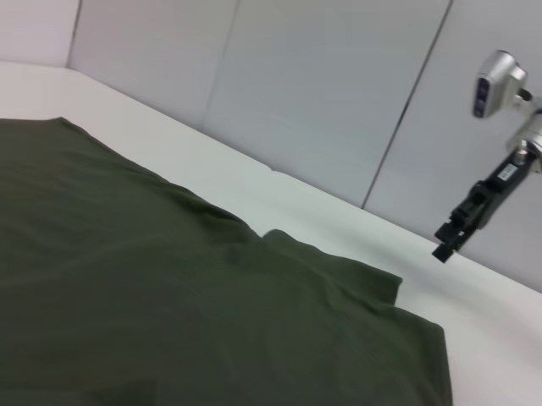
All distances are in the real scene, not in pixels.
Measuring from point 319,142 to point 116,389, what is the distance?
0.667 meters

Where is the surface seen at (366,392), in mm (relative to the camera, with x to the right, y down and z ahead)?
(80, 149, 413)

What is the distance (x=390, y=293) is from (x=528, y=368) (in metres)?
0.156

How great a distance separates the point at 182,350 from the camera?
1.279ft

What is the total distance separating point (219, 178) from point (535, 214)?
1.589 ft

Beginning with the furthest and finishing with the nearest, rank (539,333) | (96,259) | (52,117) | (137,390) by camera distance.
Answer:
1. (52,117)
2. (539,333)
3. (96,259)
4. (137,390)

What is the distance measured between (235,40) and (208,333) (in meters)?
0.692

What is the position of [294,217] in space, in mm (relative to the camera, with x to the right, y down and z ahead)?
(42, 17, 743)

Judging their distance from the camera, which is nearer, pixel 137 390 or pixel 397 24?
pixel 137 390

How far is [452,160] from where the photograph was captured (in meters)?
0.828

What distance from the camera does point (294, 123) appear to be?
0.943 metres

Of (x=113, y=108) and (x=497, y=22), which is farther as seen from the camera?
(x=113, y=108)

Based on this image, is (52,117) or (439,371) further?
(52,117)

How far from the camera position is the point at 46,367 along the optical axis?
1.092 feet

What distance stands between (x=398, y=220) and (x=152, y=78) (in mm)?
576

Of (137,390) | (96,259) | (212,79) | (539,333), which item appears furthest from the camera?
(212,79)

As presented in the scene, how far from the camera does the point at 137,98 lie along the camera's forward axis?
109.7 cm

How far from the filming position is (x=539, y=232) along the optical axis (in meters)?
0.792

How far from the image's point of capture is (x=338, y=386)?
16.10 inches

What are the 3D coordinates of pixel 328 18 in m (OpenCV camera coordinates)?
(0.107, -0.321, 0.885)

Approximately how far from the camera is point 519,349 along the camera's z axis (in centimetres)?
57.8

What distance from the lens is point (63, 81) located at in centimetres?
103.2

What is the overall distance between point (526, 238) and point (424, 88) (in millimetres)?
282
